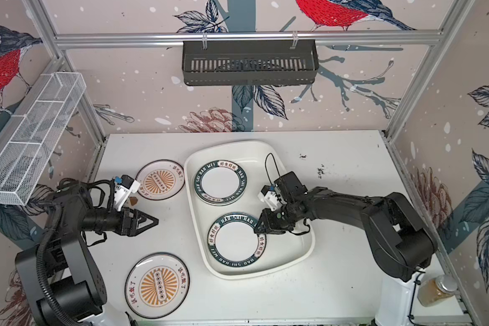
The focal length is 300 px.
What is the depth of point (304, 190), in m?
0.815
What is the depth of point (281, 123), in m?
1.249
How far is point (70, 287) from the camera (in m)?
0.459
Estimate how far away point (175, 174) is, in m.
1.108
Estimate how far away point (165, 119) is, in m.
1.232
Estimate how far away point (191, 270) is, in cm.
89.6
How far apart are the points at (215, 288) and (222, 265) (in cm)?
6.4
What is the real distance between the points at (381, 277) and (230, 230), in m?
0.471
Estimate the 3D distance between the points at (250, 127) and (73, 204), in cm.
79.6
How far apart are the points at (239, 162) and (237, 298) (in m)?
0.454
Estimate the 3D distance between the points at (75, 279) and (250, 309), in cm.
51.0
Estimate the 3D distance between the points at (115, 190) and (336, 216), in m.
0.537
